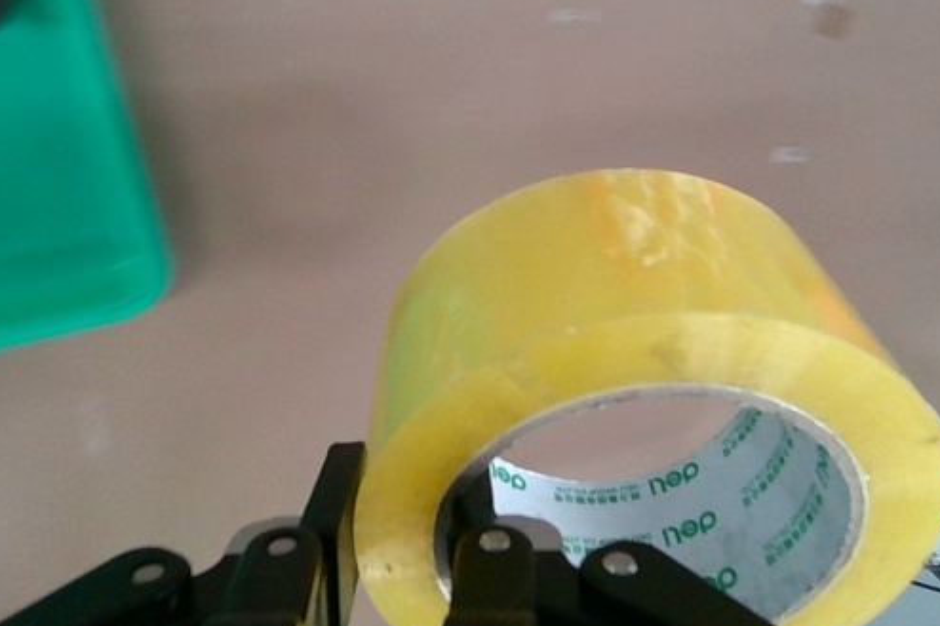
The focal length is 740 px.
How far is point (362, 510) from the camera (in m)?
0.130
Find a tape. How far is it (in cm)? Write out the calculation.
Position in the image: (590, 292)
Endpoints: (374, 412), (928, 407)
Apparent span = √((928 − 374)² + (412 − 407)²) = 554 px
Real span ≈ 9.3 cm
Depth = focal length × real span ÷ apparent span = 740 × 9.3 ÷ 554 = 12.4 cm
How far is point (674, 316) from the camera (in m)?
0.110
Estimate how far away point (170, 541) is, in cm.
59.4
